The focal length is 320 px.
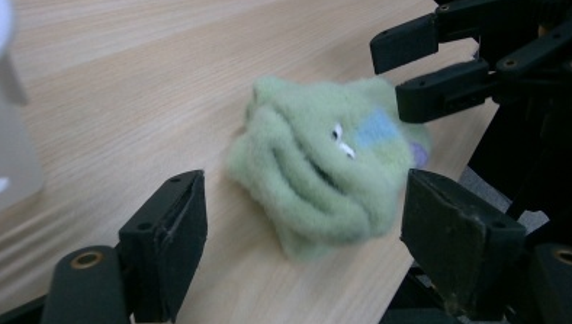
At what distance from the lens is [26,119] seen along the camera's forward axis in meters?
0.127

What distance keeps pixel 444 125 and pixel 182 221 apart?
0.795 ft

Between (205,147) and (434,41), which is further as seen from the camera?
(434,41)

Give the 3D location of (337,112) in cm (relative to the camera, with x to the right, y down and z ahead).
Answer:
(2.2, -2.1, 13.6)

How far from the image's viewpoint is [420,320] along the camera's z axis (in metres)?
0.254

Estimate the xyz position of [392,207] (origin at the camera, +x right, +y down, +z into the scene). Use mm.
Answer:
(42, 18, 123)

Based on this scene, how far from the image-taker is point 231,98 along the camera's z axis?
0.179m

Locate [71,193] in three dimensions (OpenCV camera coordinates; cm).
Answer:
(-8.5, 1.3, 12.2)

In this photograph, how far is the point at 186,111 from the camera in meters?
0.162

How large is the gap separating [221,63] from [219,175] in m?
0.075

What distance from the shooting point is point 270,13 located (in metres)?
0.234

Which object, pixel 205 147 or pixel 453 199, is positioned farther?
pixel 205 147

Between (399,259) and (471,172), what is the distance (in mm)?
1306

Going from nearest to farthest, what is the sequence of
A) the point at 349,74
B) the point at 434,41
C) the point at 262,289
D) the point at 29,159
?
the point at 29,159 < the point at 262,289 < the point at 434,41 < the point at 349,74

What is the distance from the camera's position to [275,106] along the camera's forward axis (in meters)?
0.131

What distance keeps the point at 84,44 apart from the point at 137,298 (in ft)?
0.472

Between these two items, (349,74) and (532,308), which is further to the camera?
(349,74)

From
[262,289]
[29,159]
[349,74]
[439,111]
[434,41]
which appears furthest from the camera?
[349,74]

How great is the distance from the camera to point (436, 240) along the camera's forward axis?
81 millimetres

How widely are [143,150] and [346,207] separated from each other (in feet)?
0.309

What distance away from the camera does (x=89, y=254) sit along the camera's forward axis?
0.211 ft

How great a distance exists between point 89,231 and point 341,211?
0.097m

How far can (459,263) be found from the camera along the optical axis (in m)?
0.072
